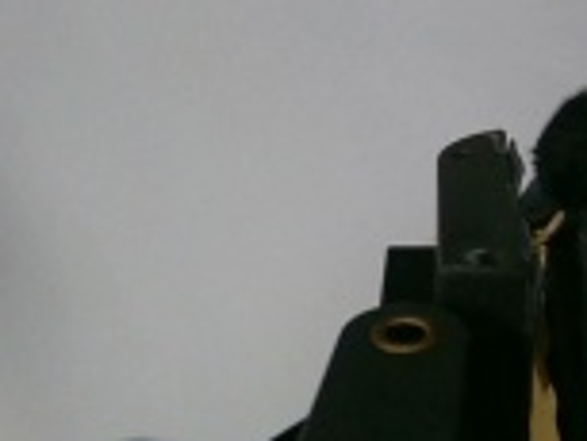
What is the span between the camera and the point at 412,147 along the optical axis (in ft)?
1.150

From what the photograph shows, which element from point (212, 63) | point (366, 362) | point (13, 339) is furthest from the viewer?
point (212, 63)

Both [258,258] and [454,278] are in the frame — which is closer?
[454,278]

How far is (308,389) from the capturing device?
325 millimetres

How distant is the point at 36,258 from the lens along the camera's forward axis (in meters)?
0.391

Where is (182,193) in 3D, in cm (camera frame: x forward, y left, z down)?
(37.9, 4.6, -1.3)

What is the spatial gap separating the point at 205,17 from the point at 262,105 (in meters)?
0.065

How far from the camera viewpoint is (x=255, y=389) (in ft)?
1.090

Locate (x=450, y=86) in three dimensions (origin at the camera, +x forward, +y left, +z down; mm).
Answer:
(356, -69, -59)

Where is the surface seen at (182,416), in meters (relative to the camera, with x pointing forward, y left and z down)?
(0.338, 0.040, 0.074)

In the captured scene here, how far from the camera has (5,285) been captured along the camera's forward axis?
0.390 m

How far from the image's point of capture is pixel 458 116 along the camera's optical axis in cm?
34.9

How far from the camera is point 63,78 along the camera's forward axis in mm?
430

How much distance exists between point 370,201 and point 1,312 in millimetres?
164

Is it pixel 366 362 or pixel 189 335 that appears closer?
pixel 366 362

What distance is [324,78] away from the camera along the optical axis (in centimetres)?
38.0

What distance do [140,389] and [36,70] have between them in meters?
0.178

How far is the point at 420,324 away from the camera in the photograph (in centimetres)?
7.6

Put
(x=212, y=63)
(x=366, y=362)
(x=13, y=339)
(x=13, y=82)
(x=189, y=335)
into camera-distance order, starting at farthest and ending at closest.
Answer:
(x=13, y=82) > (x=212, y=63) > (x=13, y=339) > (x=189, y=335) > (x=366, y=362)

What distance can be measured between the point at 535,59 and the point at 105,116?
202 mm

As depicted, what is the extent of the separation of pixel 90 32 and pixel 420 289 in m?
0.379

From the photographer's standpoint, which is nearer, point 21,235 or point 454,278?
point 454,278

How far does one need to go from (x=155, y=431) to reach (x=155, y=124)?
5.45 inches
